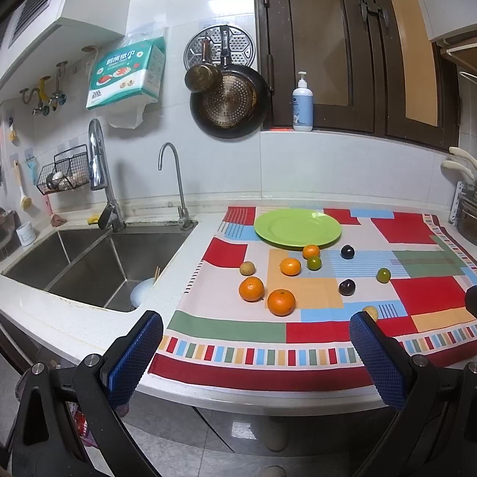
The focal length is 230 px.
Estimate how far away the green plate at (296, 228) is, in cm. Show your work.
True size: about 21.4 cm
Edges: (254, 228), (341, 228)
Apparent size = 341 - 254 = 87 px
Distance from the camera = focal length * true size / apparent size = 230 * 21.4 / 87 = 56.6 cm
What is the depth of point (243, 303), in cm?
34.8
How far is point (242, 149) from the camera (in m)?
0.61
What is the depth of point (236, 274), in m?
0.41
